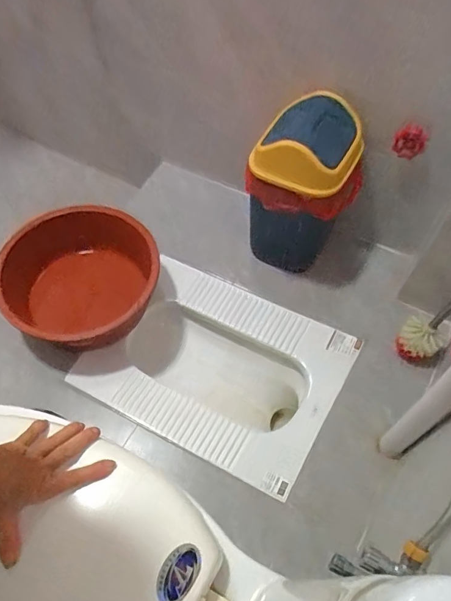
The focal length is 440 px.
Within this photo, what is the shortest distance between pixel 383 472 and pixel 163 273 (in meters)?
0.72

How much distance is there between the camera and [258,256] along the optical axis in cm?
129.3

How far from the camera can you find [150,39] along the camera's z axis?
1.27 meters

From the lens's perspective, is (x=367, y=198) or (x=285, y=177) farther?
(x=367, y=198)

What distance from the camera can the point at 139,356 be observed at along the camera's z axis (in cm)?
118.5

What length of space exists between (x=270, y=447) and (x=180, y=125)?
942mm

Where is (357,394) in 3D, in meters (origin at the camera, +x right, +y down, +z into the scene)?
(0.298, 0.223, 1.000)

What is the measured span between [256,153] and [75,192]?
2.727 ft

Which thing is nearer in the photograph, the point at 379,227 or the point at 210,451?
the point at 210,451

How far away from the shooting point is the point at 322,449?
3.055 ft

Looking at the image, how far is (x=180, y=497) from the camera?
1.544 ft

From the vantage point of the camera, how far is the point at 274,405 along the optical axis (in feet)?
3.77

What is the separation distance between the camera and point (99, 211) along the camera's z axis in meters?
1.16

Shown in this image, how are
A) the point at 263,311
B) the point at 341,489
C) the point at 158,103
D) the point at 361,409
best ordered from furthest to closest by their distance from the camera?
the point at 158,103 > the point at 263,311 > the point at 361,409 > the point at 341,489

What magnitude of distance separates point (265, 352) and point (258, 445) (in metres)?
0.27

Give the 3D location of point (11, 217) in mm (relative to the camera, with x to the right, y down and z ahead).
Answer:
(-748, -266, 1599)

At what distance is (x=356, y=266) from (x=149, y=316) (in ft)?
2.01

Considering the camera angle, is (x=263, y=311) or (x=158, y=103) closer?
(x=263, y=311)

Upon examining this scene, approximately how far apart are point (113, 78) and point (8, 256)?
58.7 centimetres

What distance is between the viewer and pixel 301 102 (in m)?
1.09

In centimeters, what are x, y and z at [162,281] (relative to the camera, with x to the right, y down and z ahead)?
(-17.1, -3.6, 121.0)

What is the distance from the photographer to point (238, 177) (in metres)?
1.41

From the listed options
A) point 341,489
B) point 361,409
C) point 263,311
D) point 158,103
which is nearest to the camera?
point 341,489
